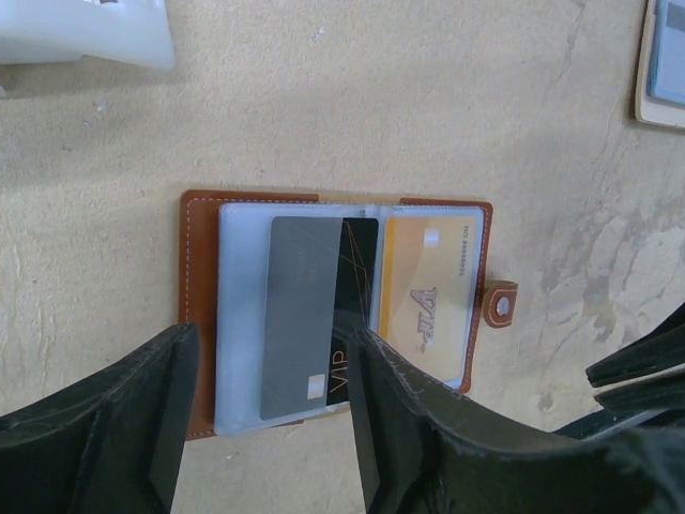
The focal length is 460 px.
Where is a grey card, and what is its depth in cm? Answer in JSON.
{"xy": [303, 265], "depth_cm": 18.7}
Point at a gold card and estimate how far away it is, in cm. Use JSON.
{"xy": [431, 245], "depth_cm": 21.7}
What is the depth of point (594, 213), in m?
0.275
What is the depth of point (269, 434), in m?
0.212
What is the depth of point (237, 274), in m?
0.175
